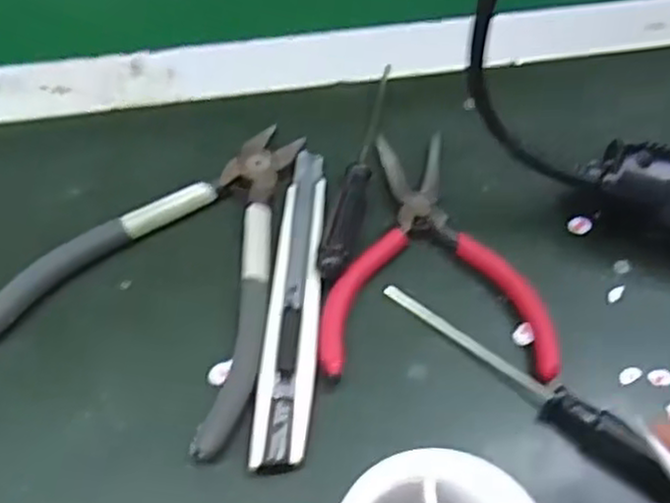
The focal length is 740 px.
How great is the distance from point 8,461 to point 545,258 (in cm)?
22.6

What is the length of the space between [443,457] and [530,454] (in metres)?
0.087

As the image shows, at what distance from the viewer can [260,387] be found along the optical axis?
0.889 ft

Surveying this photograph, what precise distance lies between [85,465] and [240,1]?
572 mm

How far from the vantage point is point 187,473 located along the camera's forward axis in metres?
0.260

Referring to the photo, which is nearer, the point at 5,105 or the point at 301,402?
the point at 301,402

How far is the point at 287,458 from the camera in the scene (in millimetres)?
256

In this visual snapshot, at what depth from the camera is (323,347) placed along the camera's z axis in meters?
0.280

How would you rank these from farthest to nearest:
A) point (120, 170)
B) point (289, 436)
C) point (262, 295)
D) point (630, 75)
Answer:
point (630, 75) > point (120, 170) > point (262, 295) > point (289, 436)

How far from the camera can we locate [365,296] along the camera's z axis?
0.302 meters

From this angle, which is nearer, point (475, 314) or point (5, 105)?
point (475, 314)

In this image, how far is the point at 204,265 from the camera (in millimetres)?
306

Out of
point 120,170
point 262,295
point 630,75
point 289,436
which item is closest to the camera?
point 289,436

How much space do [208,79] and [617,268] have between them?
211mm

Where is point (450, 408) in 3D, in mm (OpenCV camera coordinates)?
(44, 60, 284)

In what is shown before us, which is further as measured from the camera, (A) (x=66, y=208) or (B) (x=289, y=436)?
(A) (x=66, y=208)

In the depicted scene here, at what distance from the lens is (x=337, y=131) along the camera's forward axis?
1.146 feet

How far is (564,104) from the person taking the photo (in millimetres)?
372

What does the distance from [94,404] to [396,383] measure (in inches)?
4.44

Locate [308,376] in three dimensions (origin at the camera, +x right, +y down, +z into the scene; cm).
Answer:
(-1.0, 4.6, 27.5)

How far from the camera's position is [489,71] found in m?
0.381

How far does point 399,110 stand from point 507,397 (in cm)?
14.8

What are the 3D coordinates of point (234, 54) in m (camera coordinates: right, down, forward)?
(-0.051, -0.100, 0.378)
